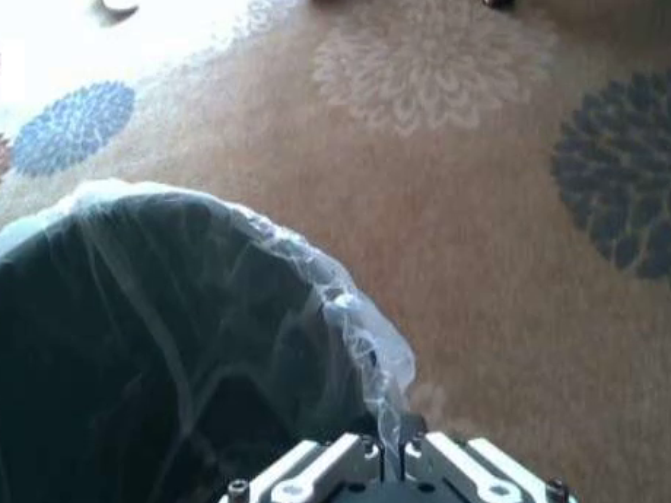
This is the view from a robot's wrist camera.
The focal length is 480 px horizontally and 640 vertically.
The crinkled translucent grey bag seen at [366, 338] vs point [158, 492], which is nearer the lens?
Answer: The crinkled translucent grey bag seen at [366, 338]
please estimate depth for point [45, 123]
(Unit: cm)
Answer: 98 centimetres
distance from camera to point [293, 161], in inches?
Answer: 29 inches
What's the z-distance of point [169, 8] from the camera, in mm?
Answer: 1223 millimetres
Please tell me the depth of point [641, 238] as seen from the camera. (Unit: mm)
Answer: 527 millimetres
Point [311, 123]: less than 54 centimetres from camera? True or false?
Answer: False
